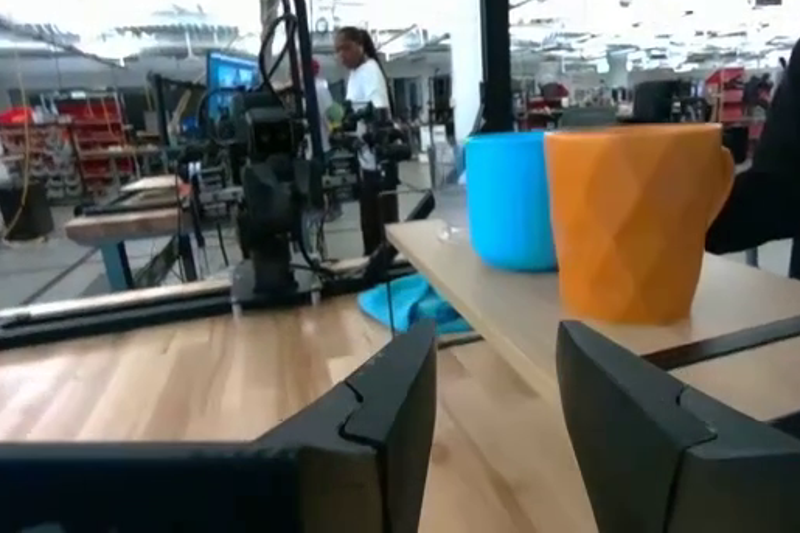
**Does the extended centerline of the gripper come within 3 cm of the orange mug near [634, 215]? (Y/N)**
N

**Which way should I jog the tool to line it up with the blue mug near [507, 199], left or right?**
Right

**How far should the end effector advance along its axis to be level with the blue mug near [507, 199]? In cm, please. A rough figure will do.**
23 cm

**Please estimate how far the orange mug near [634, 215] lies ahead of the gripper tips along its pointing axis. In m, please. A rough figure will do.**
0.13 m

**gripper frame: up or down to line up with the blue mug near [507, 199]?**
Down

